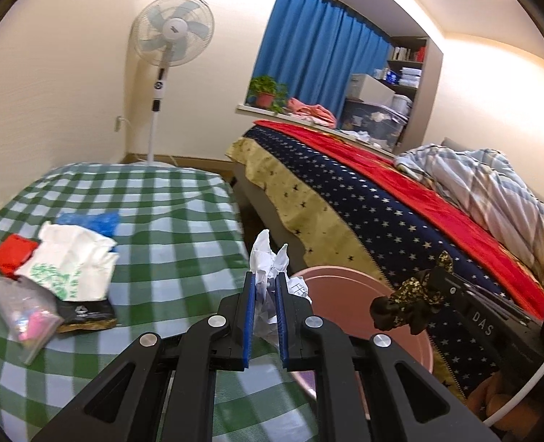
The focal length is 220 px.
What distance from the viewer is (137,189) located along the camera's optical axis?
1.237 feet

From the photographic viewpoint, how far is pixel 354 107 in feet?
7.049

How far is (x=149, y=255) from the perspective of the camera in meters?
0.240

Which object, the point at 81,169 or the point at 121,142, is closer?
the point at 81,169

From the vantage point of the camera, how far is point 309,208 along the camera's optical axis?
1.791 feet

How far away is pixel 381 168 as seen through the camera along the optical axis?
1.598ft

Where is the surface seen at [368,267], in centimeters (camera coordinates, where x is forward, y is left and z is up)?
(37.8, -17.8, -8.5)

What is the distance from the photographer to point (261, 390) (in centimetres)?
14.0

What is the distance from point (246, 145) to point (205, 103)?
1.904 feet

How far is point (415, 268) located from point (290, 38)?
235.9cm

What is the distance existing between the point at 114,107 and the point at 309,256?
3.677 feet

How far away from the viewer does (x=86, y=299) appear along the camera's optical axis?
138mm

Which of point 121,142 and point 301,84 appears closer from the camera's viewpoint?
point 121,142

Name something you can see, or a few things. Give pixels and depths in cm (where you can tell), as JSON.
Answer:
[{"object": "black packet", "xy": [85, 313], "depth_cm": 13.7}, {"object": "crumpled white paper", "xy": [268, 262], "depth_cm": 13.3}, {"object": "blue bag", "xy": [89, 221], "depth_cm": 21.4}, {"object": "green checked table", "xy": [165, 219], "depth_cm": 30.2}, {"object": "clear packet", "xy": [28, 313]}, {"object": "pink bin", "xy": [342, 302], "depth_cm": 35.4}]

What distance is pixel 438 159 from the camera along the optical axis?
2.270ft

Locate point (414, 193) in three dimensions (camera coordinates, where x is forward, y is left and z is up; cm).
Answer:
(39.2, -29.4, 5.8)

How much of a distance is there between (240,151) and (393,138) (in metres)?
1.864

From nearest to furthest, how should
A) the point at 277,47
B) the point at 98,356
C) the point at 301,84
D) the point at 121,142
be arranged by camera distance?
the point at 98,356
the point at 121,142
the point at 277,47
the point at 301,84
